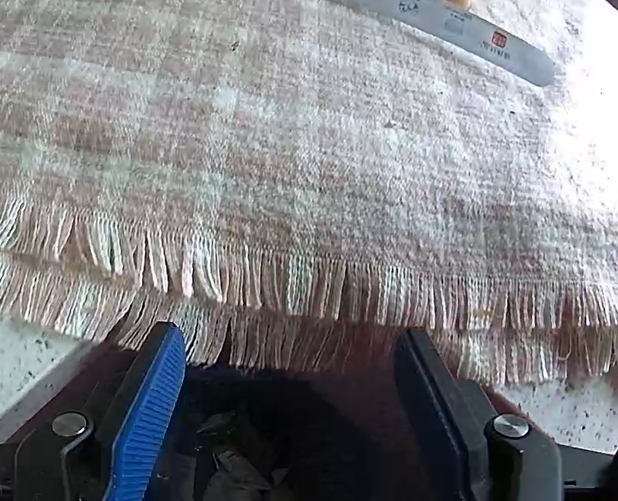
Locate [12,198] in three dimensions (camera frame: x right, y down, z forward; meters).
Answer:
(-0.117, -0.019, 0.158)

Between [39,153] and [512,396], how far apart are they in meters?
0.228

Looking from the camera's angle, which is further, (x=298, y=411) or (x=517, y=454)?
(x=298, y=411)

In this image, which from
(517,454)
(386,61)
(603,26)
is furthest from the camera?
(603,26)

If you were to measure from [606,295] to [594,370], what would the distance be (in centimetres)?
3.9

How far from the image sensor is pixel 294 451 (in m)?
0.513

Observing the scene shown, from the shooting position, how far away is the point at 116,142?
0.582ft

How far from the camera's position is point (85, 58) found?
0.628ft

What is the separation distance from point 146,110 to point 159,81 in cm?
2.0

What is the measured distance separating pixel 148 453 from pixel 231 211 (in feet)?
0.375

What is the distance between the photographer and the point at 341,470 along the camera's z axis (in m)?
0.422

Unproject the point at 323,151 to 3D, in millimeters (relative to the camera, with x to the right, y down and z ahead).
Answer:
(7, -43, 202)

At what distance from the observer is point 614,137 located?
27.1cm

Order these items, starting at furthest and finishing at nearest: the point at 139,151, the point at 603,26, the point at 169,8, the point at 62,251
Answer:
the point at 603,26 > the point at 169,8 > the point at 139,151 > the point at 62,251

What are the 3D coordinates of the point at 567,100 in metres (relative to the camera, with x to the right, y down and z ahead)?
(0.179, -0.099, 0.275)

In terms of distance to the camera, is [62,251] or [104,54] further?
[104,54]

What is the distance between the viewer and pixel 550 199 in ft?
0.718

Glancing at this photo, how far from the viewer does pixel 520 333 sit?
19.8 centimetres

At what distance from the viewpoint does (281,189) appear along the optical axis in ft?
0.627

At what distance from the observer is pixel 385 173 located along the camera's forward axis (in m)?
0.207

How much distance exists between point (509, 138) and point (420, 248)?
100mm

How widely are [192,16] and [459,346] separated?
0.211 meters

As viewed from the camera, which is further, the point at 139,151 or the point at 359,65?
the point at 359,65
